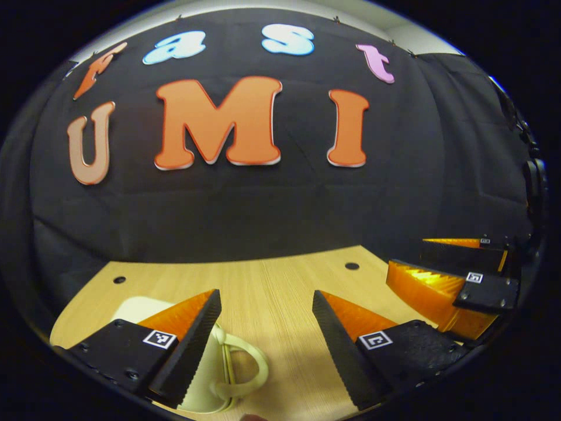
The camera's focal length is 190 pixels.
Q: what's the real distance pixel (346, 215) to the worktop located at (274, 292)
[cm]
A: 43.5 centimeters
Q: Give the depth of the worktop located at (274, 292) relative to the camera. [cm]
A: 56.9 centimeters
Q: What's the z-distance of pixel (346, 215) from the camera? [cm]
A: 72.6 centimeters
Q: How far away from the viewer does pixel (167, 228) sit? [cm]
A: 55.6 centimeters
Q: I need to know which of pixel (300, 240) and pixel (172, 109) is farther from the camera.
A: Pixel (300, 240)
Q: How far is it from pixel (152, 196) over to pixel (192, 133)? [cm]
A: 25.9 centimeters
